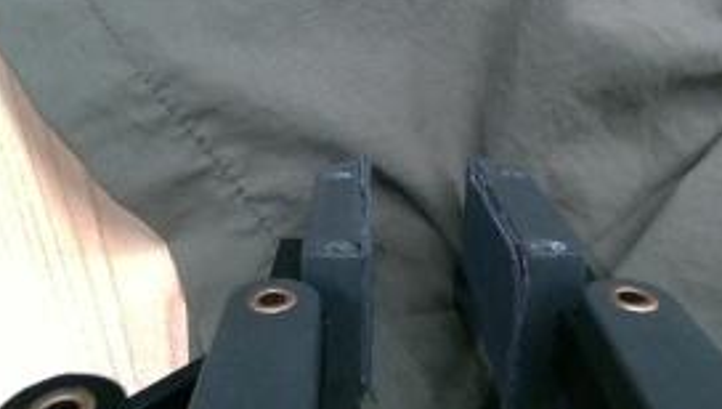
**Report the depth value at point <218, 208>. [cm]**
10.1

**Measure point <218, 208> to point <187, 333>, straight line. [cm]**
2.2

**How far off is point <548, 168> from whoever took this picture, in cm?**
12.0

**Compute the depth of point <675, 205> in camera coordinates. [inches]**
4.5

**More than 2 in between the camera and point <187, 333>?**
Yes

